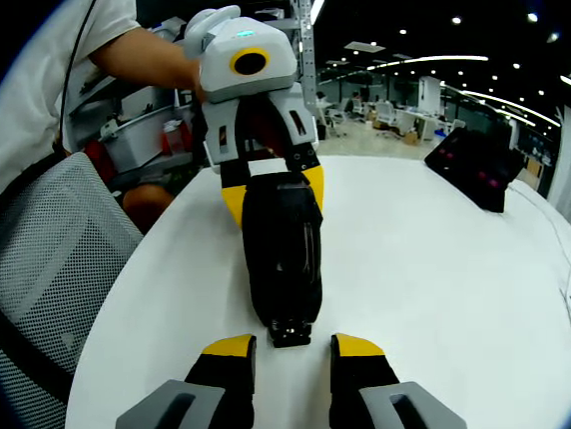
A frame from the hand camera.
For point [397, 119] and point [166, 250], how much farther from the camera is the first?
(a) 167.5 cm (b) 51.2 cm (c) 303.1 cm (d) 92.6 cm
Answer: c
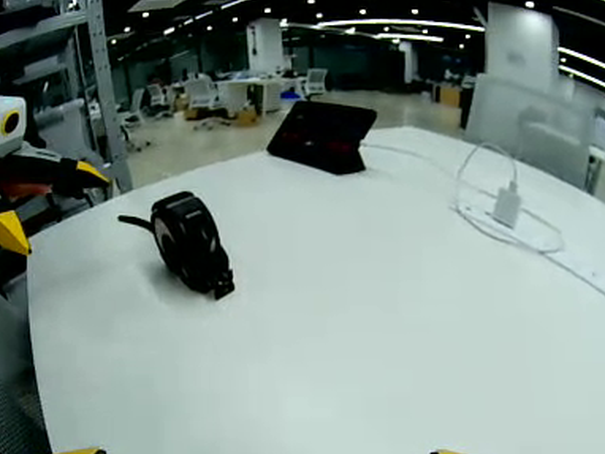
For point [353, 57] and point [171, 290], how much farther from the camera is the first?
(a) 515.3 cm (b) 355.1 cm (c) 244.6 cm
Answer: a
